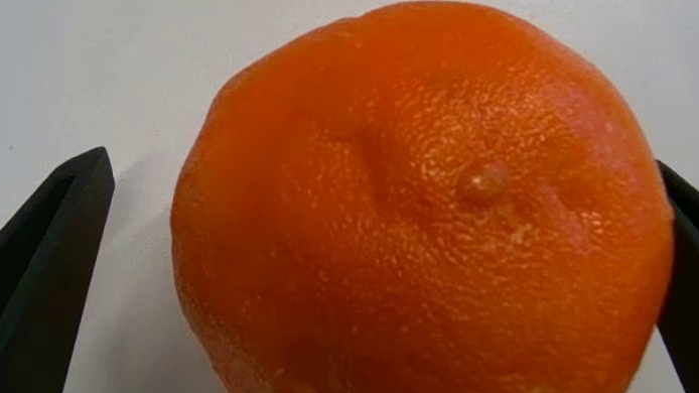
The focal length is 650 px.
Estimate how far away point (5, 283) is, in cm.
8.9
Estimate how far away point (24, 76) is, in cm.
14.9
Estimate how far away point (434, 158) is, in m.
0.076
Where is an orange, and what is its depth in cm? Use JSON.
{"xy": [424, 214], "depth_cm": 7.5}
